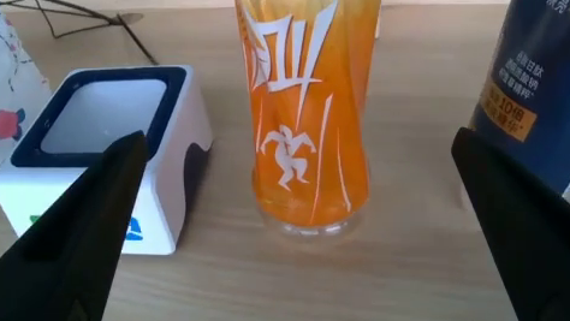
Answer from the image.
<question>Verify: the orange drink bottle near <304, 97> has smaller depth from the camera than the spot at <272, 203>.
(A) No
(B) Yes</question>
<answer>B</answer>
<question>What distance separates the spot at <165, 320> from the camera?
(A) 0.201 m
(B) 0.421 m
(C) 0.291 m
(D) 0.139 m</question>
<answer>A</answer>
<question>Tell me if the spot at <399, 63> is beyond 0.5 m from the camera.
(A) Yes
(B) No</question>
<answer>B</answer>
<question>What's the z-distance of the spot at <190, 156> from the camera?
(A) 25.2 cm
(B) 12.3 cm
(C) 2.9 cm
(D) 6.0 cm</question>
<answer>A</answer>
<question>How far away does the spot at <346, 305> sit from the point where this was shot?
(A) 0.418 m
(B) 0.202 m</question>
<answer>B</answer>
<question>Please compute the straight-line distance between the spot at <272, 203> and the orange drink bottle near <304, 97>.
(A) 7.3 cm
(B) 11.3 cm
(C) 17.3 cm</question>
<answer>A</answer>
